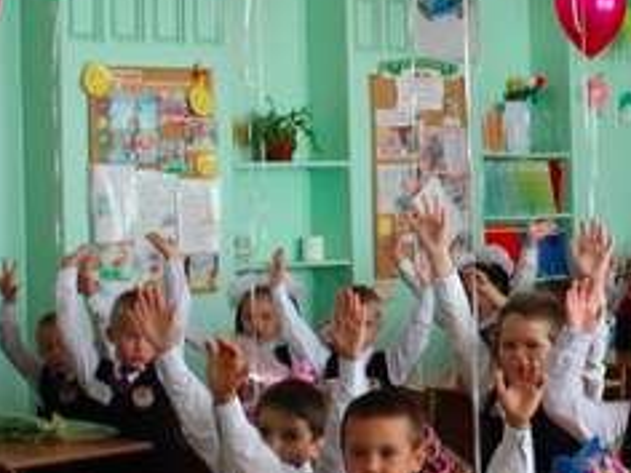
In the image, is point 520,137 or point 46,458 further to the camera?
point 520,137

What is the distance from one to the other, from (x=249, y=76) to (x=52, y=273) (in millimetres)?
1392

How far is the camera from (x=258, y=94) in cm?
914

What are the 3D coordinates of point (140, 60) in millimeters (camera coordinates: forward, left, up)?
(8524, 722, 730)

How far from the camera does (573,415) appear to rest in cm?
521

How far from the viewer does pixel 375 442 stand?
13.8 feet

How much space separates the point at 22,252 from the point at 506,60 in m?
2.97

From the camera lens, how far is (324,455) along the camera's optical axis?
15.6 feet

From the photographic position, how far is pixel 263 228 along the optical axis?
29.9ft

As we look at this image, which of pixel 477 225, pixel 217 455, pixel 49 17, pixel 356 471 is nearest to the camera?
pixel 356 471

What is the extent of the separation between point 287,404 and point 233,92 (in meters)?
4.25

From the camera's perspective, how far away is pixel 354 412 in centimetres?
424

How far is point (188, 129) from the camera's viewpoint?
8.68 meters

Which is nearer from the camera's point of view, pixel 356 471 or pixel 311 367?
pixel 356 471

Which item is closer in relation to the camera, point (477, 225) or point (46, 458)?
point (46, 458)

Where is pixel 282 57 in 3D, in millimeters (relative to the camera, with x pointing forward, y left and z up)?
(9302, 151, 813)

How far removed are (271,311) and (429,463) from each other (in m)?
2.55

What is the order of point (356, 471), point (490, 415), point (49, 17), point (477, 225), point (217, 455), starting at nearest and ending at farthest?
point (356, 471), point (217, 455), point (490, 415), point (49, 17), point (477, 225)

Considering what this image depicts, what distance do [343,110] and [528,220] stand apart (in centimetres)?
126

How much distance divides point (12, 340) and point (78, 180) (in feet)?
4.76

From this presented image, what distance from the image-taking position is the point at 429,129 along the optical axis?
31.6ft

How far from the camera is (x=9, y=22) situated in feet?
27.6

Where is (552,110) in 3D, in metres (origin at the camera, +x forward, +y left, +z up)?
(10.26, -1.19, 0.64)
